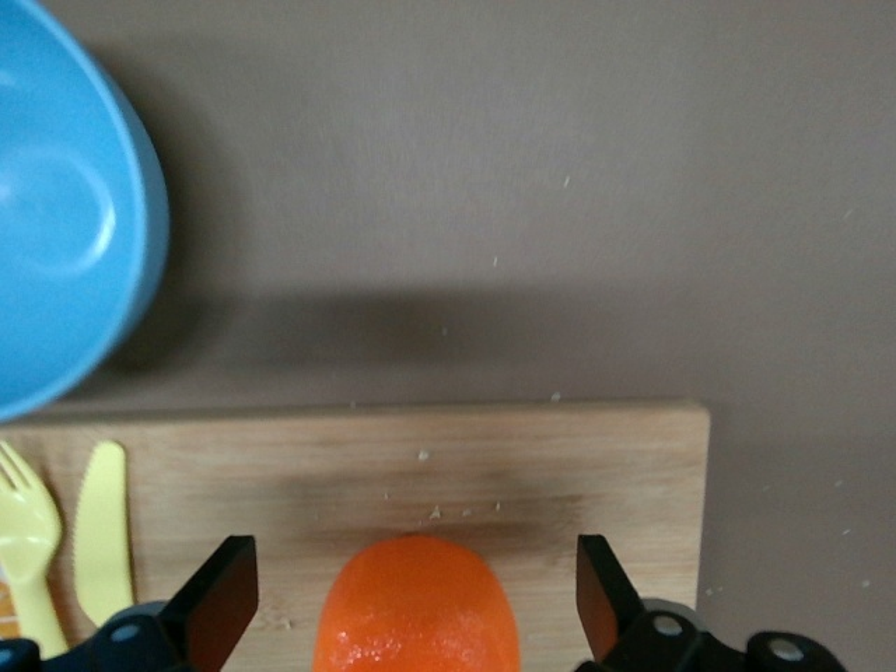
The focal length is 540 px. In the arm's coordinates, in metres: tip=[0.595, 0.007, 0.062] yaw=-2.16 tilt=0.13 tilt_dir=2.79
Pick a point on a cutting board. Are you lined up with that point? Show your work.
Cutting board: pixel (587, 462)
Spot straight below the gripper: (422, 466)
Gap right in the image ~ 0.067 m
Gap up in the image ~ 0.000 m
Image right, in the arm's axes = (cos(yaw), sin(yaw)) = (cos(-2.16), sin(-2.16)) = (-0.556, -0.831)
Image up, in the arm's axes = (-sin(yaw), cos(yaw)) = (0.831, -0.556)
Move = gap right * image right + gap up * image up = 0.067 * (-0.556, -0.831) + 0.000 * (0.831, -0.556) = (-0.037, -0.056) m
New position = tip + move = (0.595, 0.007) + (-0.037, -0.056) = (0.558, -0.049) m
Length of the move = sqrt((-0.037)**2 + (-0.056)**2) = 0.067 m
Lined up (within 0.02 m)? 0.067 >= 0.02, so no
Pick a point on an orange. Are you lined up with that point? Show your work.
Orange: pixel (417, 605)
Spot straight below the gripper: (422, 466)
Gap right in the image ~ -0.002 m
Gap up in the image ~ -0.030 m
Image right, in the arm's axes = (cos(yaw), sin(yaw)) = (cos(-2.16), sin(-2.16)) = (-0.556, -0.831)
Image up, in the arm's axes = (-sin(yaw), cos(yaw)) = (0.831, -0.556)
Move = gap right * image right + gap up * image up = -0.002 * (-0.556, -0.831) + (-0.030) * (0.831, -0.556) = (-0.024, 0.018) m
New position = tip + move = (0.595, 0.007) + (-0.024, 0.018) = (0.571, 0.025) m
Length of the move = sqrt((-0.024)**2 + 0.018**2) = 0.030 m
Lined up (within 0.02 m)? 0.030 >= 0.02, so no
